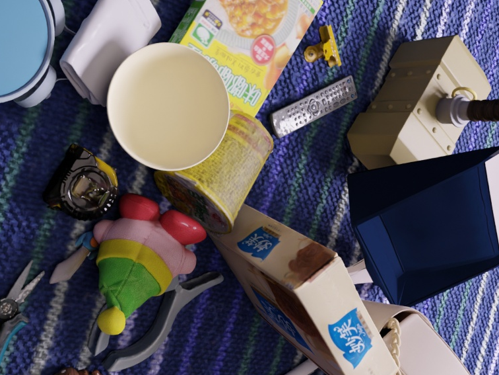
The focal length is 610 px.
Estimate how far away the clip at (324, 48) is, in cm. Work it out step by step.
Endpoints: (329, 24), (330, 67)
True size ~ 5.1 cm
Size in the image = sqrt((330 - 329)**2 + (67 - 24)**2) = 43 px
Distance from the camera = focal length * true size / size in the image = 610 * 5.1 / 43 = 72.3 cm
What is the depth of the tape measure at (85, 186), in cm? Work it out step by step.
Endpoints: (86, 148), (51, 208)
True size ~ 6.8 cm
Size in the image = sqrt((86 - 51)**2 + (208 - 148)**2) = 69 px
Distance from the camera = focal length * true size / size in the image = 610 * 6.8 / 69 = 60.1 cm
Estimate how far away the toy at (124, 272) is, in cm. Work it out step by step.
Endpoints: (97, 326), (202, 226)
True size ~ 14.1 cm
Size in the image = sqrt((202 - 97)**2 + (326 - 226)**2) = 145 px
Distance from the camera = focal length * true size / size in the image = 610 * 14.1 / 145 = 59.3 cm
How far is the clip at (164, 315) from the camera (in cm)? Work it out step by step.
Endpoints: (88, 348), (223, 279)
True size ~ 16.3 cm
Size in the image = sqrt((223 - 88)**2 + (348 - 279)**2) = 152 px
Distance from the camera = focal length * true size / size in the image = 610 * 16.3 / 152 = 65.4 cm
